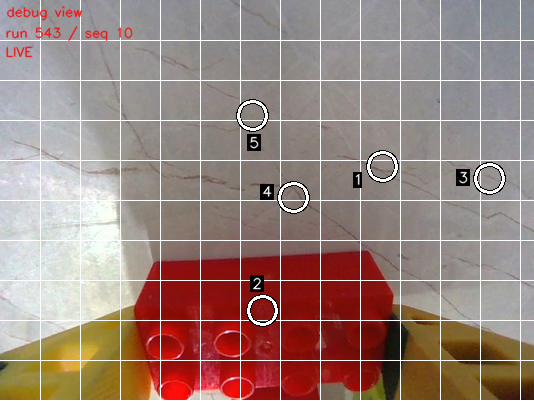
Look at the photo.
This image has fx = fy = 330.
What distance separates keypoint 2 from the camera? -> 0.082 m
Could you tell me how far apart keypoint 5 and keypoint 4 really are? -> 0.024 m
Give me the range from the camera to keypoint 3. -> 0.089 m
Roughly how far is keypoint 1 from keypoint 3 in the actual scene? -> 0.031 m
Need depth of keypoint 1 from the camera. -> 0.087 m
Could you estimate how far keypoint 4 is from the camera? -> 0.089 m
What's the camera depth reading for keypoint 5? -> 0.080 m
